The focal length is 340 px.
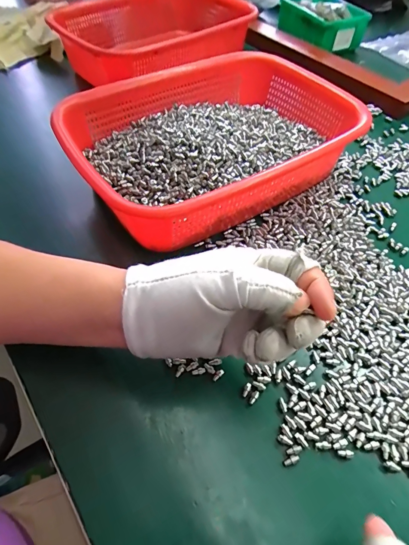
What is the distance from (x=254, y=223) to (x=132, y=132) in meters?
0.173

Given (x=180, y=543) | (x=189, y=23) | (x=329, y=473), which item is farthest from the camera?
(x=189, y=23)

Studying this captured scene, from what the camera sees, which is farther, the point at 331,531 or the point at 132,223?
the point at 132,223

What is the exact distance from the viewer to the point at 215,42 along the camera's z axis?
0.499 metres

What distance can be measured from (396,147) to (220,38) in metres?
0.294

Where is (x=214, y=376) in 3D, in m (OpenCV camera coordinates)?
(0.007, 0.076, 0.243)

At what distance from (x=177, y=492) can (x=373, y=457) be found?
12.9cm

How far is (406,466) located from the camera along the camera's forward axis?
0.212 meters

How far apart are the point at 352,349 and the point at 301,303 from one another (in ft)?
0.365

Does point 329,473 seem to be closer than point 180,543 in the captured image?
No

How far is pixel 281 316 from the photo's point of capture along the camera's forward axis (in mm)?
178

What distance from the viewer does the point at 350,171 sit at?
393mm

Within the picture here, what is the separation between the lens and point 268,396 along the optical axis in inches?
9.42

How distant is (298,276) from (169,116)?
276mm

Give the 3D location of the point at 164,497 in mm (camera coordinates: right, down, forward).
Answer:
(-24, 136, 203)

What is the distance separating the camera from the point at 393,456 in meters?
0.215

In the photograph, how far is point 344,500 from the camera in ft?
0.668

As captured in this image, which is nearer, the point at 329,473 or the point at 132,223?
the point at 329,473

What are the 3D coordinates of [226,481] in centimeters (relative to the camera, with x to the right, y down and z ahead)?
(1.3, 13.0, 20.8)

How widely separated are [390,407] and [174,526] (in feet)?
0.527

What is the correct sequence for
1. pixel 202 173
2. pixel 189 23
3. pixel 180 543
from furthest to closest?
pixel 189 23 > pixel 202 173 > pixel 180 543

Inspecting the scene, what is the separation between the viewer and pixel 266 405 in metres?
0.236

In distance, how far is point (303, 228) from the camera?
1.091ft
